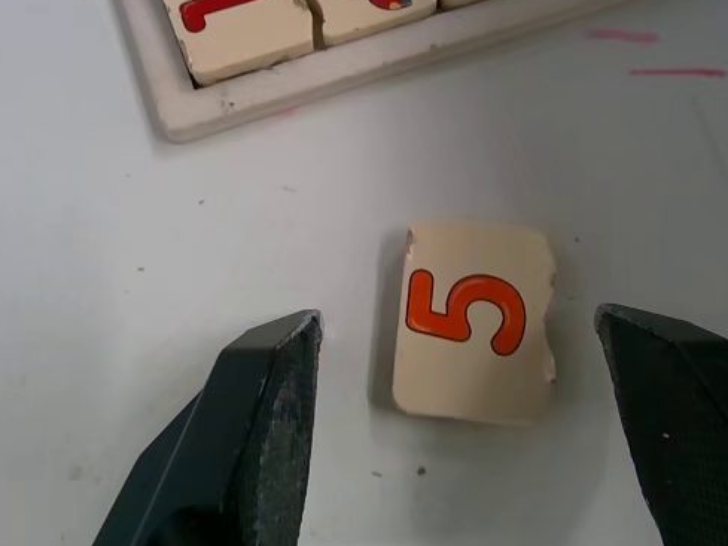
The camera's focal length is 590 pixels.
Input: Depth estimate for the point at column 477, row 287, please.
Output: 10.2 centimetres
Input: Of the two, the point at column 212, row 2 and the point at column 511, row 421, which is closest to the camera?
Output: the point at column 511, row 421
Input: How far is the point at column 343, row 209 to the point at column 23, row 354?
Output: 6.1 centimetres
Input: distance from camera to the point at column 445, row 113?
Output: 12.1 centimetres
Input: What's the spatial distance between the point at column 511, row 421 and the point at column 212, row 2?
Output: 10.2 centimetres
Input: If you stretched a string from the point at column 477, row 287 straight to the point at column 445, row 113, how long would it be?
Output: 4.0 centimetres
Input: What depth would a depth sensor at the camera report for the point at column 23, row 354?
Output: 10.4 centimetres
